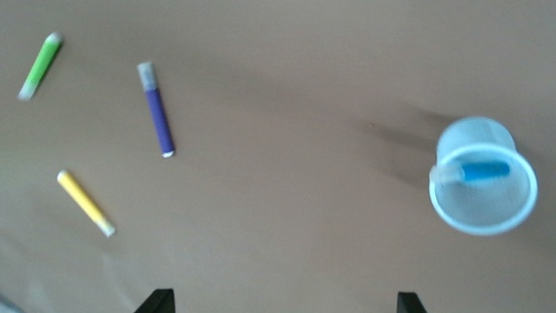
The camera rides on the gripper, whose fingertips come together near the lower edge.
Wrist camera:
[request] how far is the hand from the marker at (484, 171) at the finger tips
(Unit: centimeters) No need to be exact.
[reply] 28 centimeters
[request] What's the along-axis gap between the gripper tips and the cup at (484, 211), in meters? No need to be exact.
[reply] 0.22 meters
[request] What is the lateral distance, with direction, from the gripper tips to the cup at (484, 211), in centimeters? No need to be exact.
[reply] Right: 19 centimeters
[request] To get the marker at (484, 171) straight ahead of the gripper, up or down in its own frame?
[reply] Up
